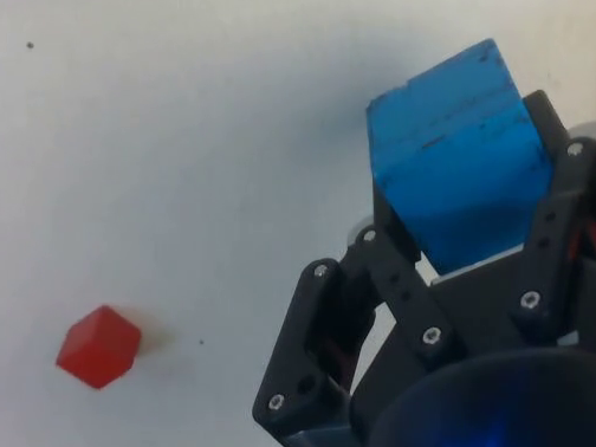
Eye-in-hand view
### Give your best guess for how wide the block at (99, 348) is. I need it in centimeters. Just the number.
4.1

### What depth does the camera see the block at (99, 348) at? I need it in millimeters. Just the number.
382

